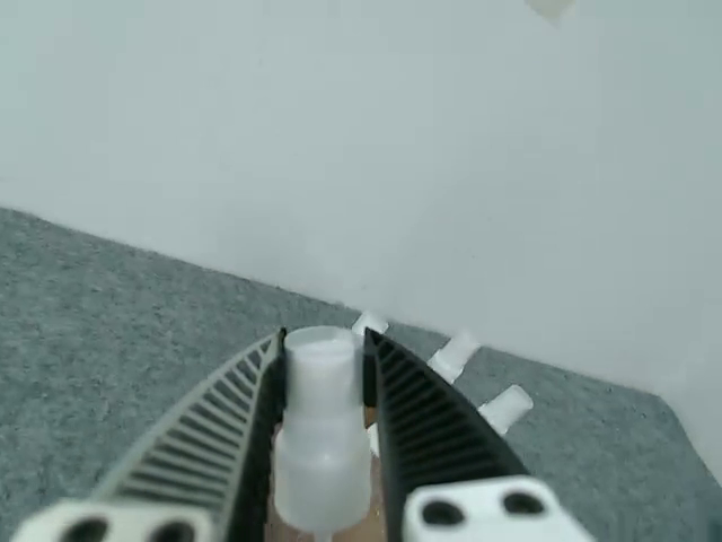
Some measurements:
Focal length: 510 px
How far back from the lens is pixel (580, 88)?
43 cm

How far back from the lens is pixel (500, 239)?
53 cm

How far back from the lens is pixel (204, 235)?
48 cm

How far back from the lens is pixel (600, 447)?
53 cm

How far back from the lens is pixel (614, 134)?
45 cm

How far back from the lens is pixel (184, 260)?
48 cm

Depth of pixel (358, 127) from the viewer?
43 cm

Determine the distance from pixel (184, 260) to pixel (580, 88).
38 cm

